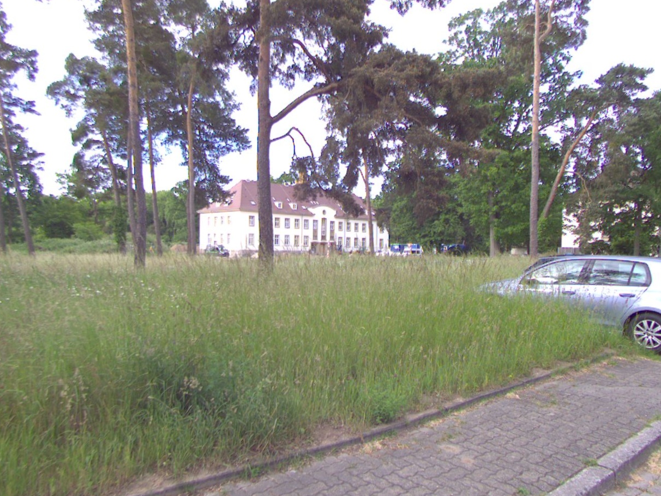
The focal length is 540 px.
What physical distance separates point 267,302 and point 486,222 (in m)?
57.4

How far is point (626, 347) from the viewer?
25.8 feet

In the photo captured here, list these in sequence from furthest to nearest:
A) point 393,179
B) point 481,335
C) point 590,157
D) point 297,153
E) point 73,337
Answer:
point 590,157, point 297,153, point 393,179, point 481,335, point 73,337

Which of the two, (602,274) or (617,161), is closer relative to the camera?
(602,274)

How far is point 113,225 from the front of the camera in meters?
50.1

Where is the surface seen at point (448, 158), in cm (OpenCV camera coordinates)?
(260, -191, 1216)

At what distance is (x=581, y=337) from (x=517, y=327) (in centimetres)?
112

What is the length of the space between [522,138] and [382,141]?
45.4 meters

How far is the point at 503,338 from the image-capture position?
6209mm

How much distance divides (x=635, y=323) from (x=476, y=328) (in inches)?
128

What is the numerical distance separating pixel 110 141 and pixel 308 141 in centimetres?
4572

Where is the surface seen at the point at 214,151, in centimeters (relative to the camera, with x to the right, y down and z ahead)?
(-1189, -946, 5474)

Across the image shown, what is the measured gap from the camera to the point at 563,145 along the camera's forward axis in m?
56.3

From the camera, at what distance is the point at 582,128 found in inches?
2182

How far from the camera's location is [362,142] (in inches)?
611

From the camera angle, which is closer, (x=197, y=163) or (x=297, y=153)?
(x=297, y=153)

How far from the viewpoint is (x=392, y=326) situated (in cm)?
559

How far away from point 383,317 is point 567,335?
9.63ft

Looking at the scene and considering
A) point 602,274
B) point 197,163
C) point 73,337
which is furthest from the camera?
point 197,163

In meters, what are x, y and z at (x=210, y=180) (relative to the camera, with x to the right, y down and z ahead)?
(-12.36, -6.66, 55.11)

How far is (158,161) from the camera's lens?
52071 mm

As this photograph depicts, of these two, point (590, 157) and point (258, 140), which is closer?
point (258, 140)

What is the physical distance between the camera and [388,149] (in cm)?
1625
